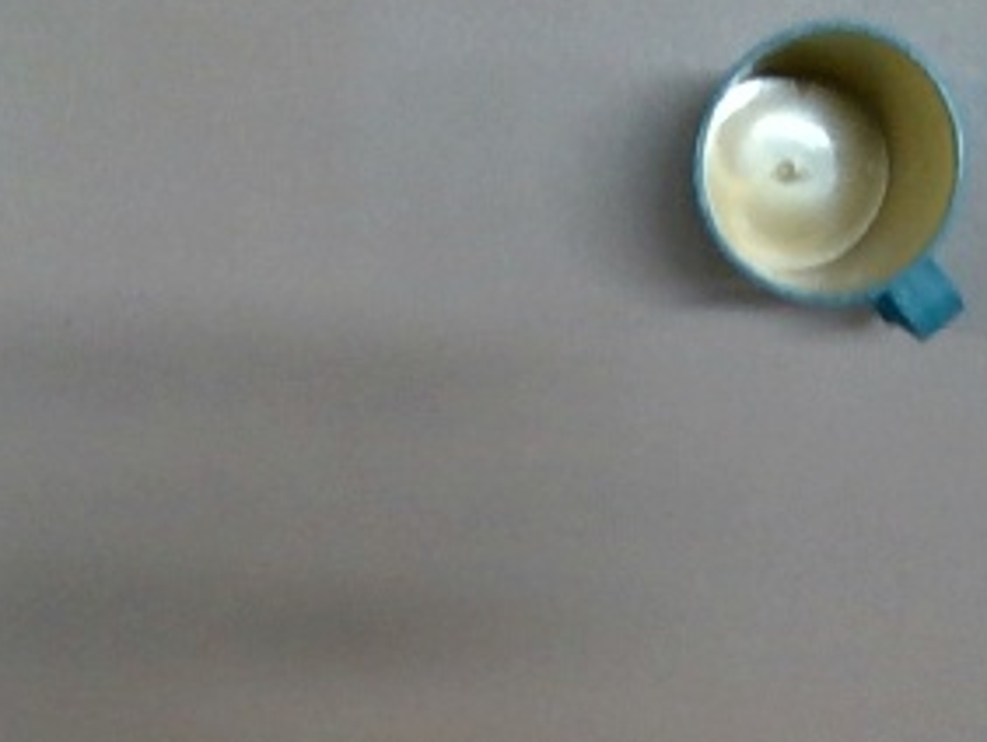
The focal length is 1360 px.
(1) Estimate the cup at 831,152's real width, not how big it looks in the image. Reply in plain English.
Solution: Measured across, the cup at 831,152 comes to 3.7 inches.
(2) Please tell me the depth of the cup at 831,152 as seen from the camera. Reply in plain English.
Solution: Looking through the camera, the cup at 831,152 is about 19.7 inches away.
